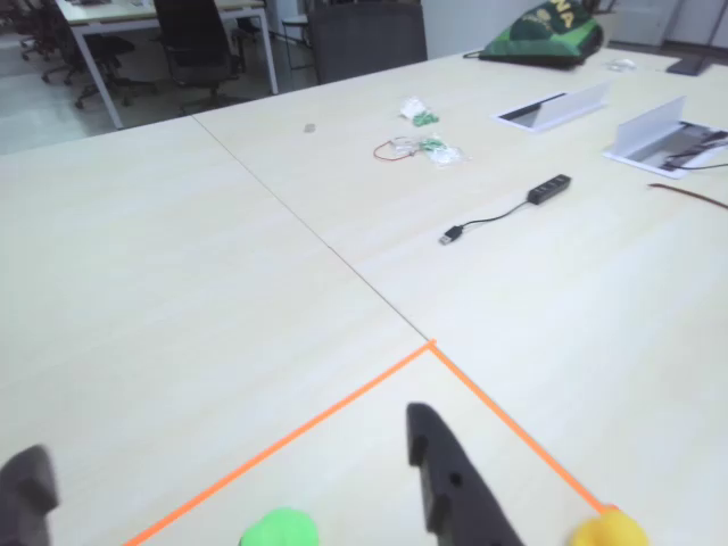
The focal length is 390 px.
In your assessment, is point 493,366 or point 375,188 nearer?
point 493,366

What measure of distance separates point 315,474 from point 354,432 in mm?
54

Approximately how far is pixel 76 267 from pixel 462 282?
0.550 meters

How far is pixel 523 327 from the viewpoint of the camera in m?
0.466

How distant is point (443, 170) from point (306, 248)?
1.157ft

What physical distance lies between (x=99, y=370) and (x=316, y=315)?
0.828ft

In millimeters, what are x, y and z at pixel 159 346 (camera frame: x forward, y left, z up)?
(463, 202, -56)

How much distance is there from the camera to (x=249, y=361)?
1.470ft

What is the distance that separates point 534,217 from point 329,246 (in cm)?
33.0

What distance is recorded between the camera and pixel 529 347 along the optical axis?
0.441 m

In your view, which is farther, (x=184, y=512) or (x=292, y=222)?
(x=292, y=222)

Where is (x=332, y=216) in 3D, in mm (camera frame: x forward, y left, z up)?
(666, -1, 139)

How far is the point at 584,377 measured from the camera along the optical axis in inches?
15.90

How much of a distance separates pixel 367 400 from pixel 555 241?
15.20 inches

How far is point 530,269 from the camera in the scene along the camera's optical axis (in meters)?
0.539

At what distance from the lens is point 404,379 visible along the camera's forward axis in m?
0.423

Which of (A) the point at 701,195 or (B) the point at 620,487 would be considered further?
(A) the point at 701,195

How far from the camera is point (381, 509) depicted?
1.072 feet

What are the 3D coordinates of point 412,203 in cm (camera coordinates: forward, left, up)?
(68.5, -13.9, 16.6)

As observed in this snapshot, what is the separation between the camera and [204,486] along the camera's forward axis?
1.135ft

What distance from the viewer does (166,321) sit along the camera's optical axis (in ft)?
1.621

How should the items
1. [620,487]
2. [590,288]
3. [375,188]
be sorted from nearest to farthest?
[620,487], [590,288], [375,188]

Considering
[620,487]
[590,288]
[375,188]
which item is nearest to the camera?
[620,487]
